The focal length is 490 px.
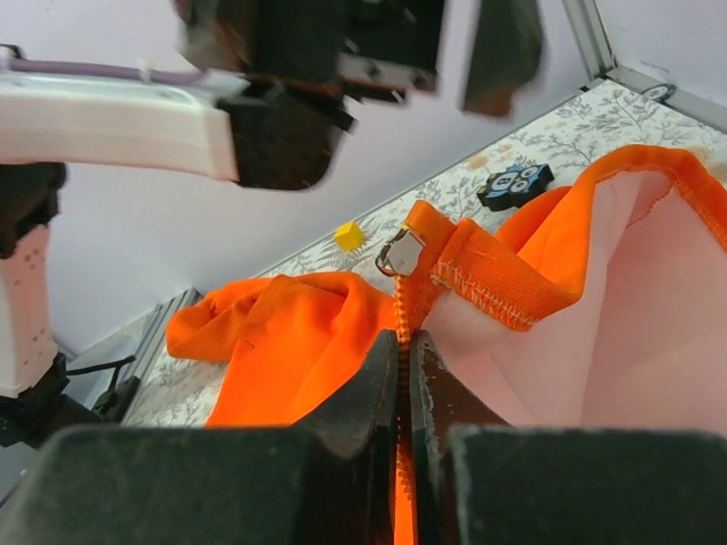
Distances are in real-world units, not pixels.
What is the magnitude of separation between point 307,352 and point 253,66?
29.4 cm

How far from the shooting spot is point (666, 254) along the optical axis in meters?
0.320

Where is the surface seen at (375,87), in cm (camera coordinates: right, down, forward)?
(0.6, -8.3, 22.1)

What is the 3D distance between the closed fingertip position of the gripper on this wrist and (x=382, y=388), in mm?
54

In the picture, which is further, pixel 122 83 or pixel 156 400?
pixel 156 400

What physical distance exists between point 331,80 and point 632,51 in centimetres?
53.9

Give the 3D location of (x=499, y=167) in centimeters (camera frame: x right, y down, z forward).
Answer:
(16.0, -12.3, 56.6)

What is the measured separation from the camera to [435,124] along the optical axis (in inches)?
27.78

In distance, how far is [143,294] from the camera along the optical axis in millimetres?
878

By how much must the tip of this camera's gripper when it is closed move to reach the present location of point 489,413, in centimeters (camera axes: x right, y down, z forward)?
(0.9, 0.4, -6.6)

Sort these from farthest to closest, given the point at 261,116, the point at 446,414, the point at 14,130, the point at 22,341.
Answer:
the point at 22,341 → the point at 14,130 → the point at 261,116 → the point at 446,414

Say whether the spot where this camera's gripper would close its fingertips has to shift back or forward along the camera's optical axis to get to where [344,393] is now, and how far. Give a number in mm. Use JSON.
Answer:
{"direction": "back", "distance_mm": 54}

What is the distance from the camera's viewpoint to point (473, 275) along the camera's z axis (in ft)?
0.461

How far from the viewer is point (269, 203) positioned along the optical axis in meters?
0.781

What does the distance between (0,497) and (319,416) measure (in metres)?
0.750

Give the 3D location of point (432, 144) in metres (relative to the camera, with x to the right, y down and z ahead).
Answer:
(0.103, -0.188, 0.721)

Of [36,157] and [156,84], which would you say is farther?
[36,157]

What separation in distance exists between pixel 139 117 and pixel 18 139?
0.088 meters

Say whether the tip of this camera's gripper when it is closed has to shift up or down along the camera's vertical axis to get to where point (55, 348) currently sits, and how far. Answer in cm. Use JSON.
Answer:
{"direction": "down", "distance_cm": 6.0}

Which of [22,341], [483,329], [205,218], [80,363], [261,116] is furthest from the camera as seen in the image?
[80,363]

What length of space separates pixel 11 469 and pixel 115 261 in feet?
1.067

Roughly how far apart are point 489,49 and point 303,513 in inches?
7.02

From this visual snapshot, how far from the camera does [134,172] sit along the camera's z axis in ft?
2.481

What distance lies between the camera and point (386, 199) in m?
0.768

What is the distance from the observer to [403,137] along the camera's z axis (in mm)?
719

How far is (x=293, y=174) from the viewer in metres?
0.319
